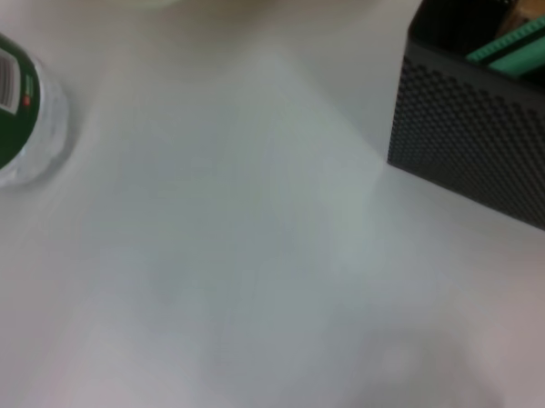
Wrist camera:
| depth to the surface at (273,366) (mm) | 206 |
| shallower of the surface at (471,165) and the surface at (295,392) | surface at (471,165) |
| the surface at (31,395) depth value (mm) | 221 |
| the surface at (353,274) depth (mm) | 206 |
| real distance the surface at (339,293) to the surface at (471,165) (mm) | 72 |
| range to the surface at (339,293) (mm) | 206 |
